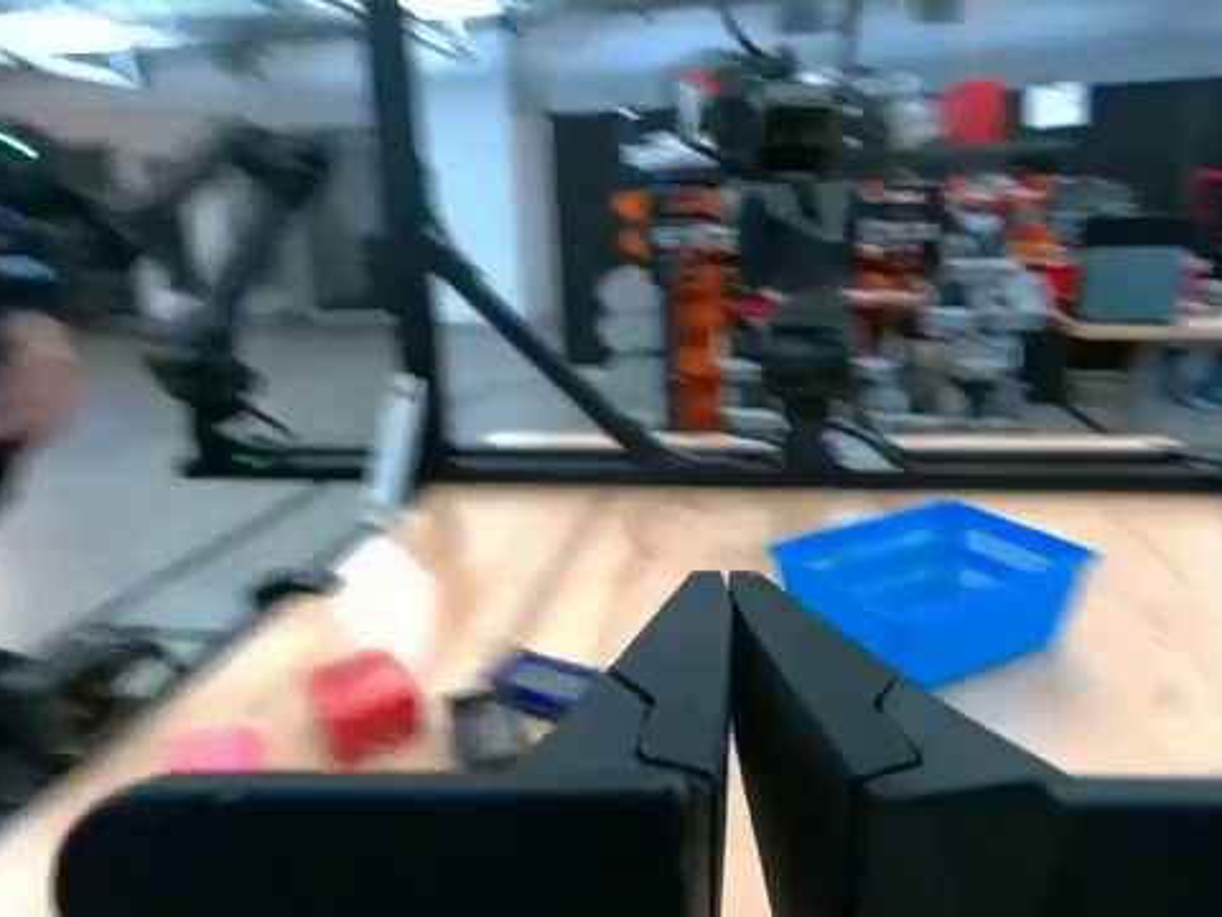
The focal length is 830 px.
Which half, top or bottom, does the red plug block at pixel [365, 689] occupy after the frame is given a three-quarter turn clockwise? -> bottom
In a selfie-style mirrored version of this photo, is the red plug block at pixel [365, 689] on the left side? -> no
